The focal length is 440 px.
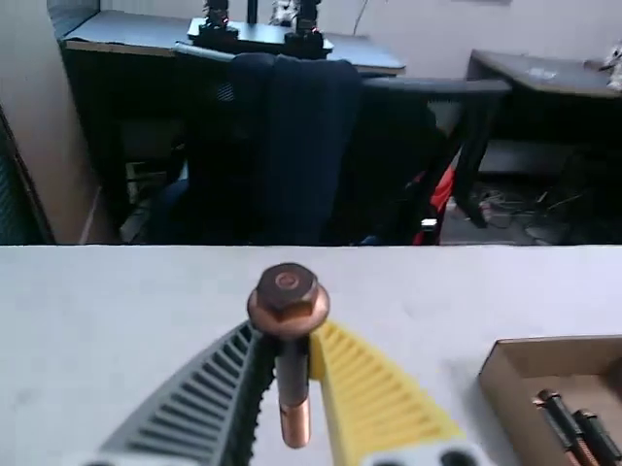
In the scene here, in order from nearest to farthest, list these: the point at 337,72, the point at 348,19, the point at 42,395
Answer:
the point at 42,395 → the point at 337,72 → the point at 348,19

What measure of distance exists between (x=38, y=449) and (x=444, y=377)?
33.6 centimetres

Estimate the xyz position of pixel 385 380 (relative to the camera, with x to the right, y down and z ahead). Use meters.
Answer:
(0.015, 0.030, 0.093)

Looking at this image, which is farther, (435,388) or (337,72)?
(337,72)

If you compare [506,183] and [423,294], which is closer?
[423,294]

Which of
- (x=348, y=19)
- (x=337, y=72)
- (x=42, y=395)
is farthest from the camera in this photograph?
(x=348, y=19)

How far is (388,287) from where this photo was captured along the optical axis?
1.615 ft

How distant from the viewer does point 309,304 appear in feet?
0.36

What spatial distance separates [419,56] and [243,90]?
181.9 cm

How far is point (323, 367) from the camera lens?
101mm

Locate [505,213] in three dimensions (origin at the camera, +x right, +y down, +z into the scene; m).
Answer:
(0.916, -0.110, 2.089)

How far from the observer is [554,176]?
2410 mm

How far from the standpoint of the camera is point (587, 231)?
78.53 inches

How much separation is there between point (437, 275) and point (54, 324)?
16.24 inches

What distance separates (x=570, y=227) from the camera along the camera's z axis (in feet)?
6.59

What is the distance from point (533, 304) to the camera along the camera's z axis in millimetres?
486

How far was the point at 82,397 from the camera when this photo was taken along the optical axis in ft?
1.21

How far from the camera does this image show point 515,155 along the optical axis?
234.4 cm

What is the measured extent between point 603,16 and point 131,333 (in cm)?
259.2

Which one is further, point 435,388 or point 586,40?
point 586,40

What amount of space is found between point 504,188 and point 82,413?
2308 millimetres

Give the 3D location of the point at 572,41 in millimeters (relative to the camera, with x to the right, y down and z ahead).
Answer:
(1291, -969, 2178)

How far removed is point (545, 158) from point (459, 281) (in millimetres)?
2192
